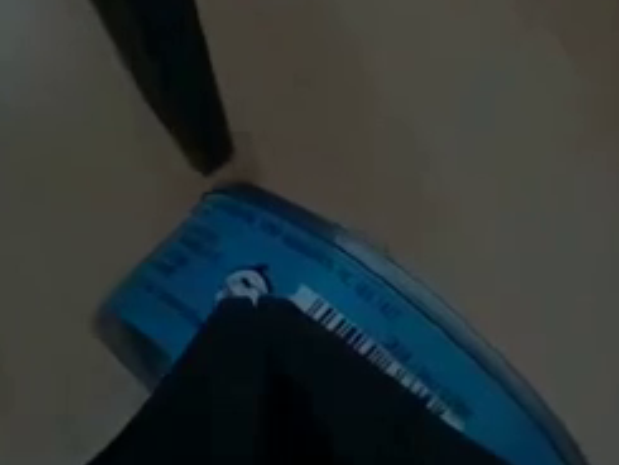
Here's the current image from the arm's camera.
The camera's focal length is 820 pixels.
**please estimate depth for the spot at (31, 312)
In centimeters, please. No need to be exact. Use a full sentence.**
The spot at (31, 312) is at a depth of 20 centimeters.

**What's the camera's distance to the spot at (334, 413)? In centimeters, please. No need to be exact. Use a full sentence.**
In this image, the depth of the spot at (334, 413) is roughly 7 centimeters.

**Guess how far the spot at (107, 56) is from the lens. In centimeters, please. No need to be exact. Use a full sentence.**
The camera is separated from the spot at (107, 56) by 23 centimeters.

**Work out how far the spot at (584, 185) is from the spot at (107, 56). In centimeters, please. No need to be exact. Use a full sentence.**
The real-world distance between the spot at (584, 185) and the spot at (107, 56) is approximately 13 centimeters.

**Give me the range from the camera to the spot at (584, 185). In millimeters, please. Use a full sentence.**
In camera coordinates, the spot at (584, 185) has a depth of 215 millimeters.

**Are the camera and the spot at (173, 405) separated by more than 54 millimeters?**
Yes

